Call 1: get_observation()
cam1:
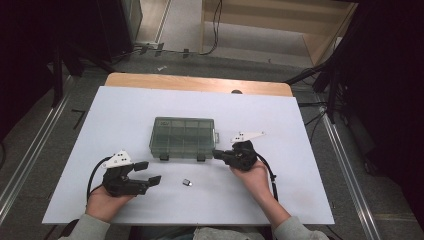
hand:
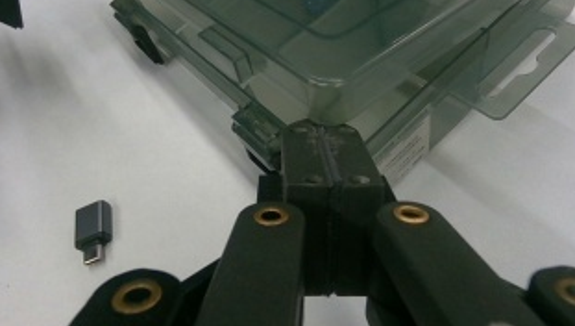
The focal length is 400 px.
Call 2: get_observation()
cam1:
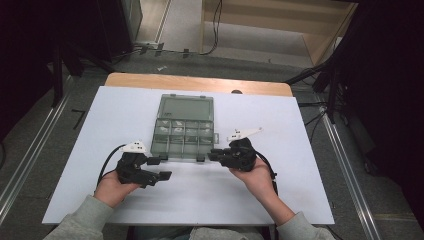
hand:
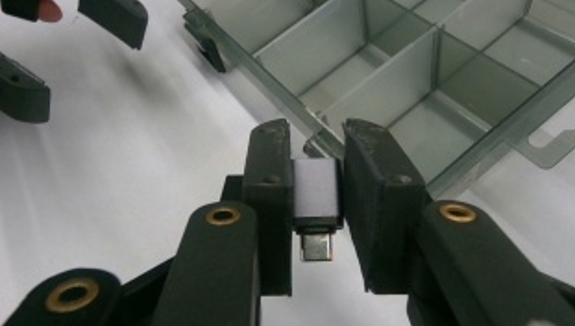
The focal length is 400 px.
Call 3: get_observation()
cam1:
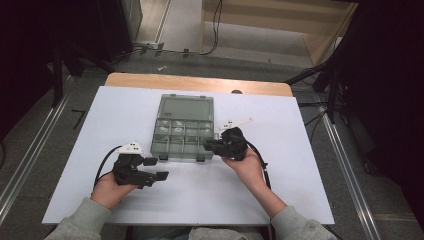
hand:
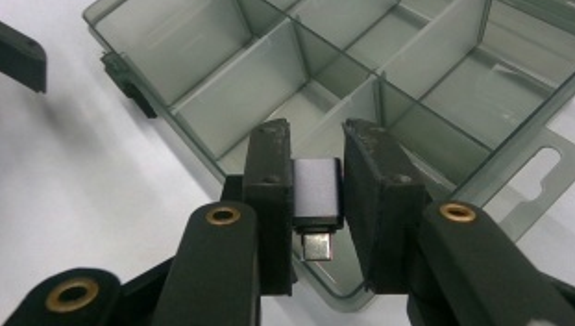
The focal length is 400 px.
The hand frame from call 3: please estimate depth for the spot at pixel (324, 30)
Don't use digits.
One hundred eighty-six millimetres.

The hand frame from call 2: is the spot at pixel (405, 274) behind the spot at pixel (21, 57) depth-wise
No.

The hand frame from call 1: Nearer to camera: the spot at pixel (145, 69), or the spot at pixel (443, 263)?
The spot at pixel (443, 263).

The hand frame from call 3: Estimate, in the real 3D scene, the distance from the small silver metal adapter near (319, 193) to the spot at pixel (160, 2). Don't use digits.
One hundred seventy-eight millimetres.

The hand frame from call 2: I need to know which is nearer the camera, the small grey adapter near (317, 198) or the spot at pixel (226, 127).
The small grey adapter near (317, 198).

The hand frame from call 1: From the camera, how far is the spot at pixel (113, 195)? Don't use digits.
One hundred eighty-three millimetres.

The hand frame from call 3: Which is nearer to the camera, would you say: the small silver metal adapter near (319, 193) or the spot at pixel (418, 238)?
The spot at pixel (418, 238).

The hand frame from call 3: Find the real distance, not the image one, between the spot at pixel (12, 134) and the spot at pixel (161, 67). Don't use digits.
One hundred sixteen millimetres.

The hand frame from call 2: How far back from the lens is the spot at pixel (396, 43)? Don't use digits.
One hundred ninety-nine millimetres.

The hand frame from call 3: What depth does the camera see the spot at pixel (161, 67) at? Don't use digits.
One hundred ninety-seven millimetres.

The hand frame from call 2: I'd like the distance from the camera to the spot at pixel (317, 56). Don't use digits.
Two hundred seven millimetres.

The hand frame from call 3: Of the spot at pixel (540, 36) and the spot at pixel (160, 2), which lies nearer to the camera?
The spot at pixel (540, 36).

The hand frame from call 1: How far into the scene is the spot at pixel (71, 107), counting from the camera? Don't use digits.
Two hundred twenty-six millimetres.

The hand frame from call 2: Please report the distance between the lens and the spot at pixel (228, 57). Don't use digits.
Two hundred twenty-one millimetres.

